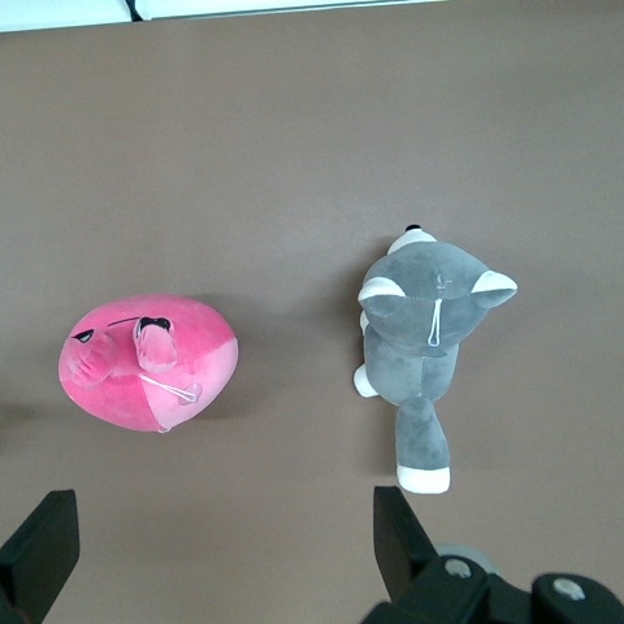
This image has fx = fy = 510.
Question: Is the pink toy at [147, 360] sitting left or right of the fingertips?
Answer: From what I can see, left.

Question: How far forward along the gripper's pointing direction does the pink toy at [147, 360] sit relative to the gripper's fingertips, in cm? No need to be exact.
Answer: 27cm more.

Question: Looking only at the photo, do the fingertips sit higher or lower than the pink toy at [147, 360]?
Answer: In the photo, the fingertips appear lower than the pink toy at [147, 360].

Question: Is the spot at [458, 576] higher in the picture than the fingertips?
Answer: No.

